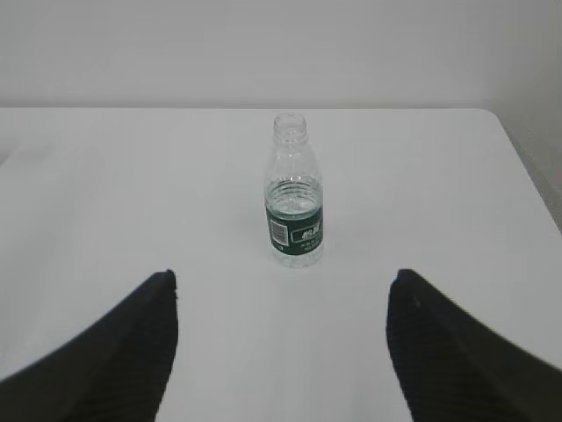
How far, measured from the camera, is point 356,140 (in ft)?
2.166

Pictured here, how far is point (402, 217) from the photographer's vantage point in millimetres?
531

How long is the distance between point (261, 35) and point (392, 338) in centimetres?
61.3

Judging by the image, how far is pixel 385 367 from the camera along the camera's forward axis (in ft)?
1.274

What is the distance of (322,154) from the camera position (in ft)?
2.091

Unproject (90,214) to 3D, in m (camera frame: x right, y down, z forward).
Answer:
(-0.247, 0.025, 0.557)

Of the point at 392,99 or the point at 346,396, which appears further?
the point at 392,99

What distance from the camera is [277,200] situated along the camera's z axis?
1.370ft

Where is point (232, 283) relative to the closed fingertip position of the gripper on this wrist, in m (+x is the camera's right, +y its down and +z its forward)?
(-0.054, 0.070, 0.347)

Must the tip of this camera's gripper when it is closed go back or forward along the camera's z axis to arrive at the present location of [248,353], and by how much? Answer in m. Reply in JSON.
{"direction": "forward", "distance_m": 0.284}

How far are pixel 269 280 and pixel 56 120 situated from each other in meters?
0.502

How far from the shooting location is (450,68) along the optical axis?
2.195 ft

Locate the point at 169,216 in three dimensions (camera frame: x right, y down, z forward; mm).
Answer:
(-144, 27, 550)

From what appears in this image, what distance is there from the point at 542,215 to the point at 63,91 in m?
0.754

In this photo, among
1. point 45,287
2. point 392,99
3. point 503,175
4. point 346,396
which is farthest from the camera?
point 392,99

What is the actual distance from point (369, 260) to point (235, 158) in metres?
0.259

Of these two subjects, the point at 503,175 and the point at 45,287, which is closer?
the point at 45,287

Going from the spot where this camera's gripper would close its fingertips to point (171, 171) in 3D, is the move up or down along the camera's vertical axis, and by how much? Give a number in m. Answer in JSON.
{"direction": "up", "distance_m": 0.059}

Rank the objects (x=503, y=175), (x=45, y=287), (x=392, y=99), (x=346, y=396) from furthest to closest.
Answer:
(x=392, y=99) → (x=503, y=175) → (x=45, y=287) → (x=346, y=396)

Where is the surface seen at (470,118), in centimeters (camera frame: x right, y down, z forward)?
(29.9, -12.3, 69.3)

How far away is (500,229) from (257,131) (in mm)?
372

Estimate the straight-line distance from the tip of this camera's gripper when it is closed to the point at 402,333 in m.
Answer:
0.035

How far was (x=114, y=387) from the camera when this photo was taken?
0.079 metres

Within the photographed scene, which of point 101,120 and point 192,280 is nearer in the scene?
point 192,280

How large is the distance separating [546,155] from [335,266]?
20.27 inches

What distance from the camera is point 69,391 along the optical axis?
0.218ft

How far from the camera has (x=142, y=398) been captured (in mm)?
94
